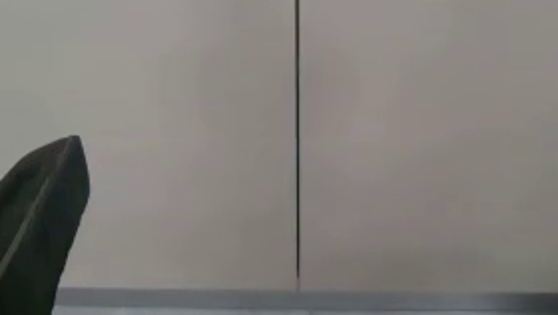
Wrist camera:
**Question:** How far off is the closed cabinet doors at (297, 18) from whoever took this picture (mm)? Use a full sentence.
**Answer:** The camera's distance to the closed cabinet doors at (297, 18) comes out to 531mm.

**Question:** How far off is the spot at (299, 220) from whoever took this picture (mm)? Use a full sentence.
**Answer:** The camera's distance to the spot at (299, 220) comes out to 700mm.

**Question:** How far off is the spot at (287, 56) from whoever took this picture (mm)? Use a full sentence.
**Answer:** The camera's distance to the spot at (287, 56) comes out to 556mm.

**Question:** How far off is the spot at (311, 96) from whoever took this picture (mm)? Use a full sentence.
**Answer:** The camera's distance to the spot at (311, 96) comes out to 584mm.

